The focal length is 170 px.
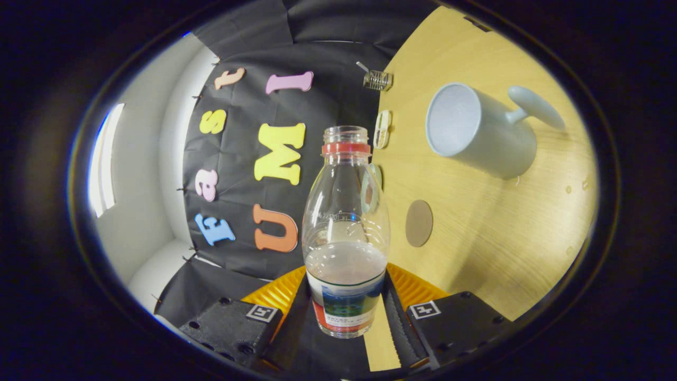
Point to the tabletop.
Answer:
(492, 227)

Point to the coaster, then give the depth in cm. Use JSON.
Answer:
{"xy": [419, 223], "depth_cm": 34.0}

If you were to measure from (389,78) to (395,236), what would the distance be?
0.64 metres

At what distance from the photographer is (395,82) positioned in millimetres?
499

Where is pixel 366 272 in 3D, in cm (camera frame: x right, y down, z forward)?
(1.4, 5.2, 9.5)

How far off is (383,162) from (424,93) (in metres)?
0.33

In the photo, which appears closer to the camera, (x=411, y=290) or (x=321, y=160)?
(x=411, y=290)

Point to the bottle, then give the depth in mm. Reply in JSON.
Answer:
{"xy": [345, 233], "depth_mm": 93}

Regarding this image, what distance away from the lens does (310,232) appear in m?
0.10

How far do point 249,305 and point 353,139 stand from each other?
12.1 cm

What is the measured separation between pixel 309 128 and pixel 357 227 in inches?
34.12

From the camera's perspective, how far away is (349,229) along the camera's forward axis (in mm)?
93

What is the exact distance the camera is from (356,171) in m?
0.10

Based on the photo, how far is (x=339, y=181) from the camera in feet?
0.31

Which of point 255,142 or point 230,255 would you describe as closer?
point 255,142

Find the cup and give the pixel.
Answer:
(478, 129)

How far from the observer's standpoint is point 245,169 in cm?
91.7

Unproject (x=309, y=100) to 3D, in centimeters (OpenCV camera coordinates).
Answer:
(-18.5, -60.1, 79.3)

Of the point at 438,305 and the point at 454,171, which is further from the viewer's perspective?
the point at 454,171

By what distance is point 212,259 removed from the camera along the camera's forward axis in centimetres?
107.0

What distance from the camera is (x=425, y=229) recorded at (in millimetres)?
312
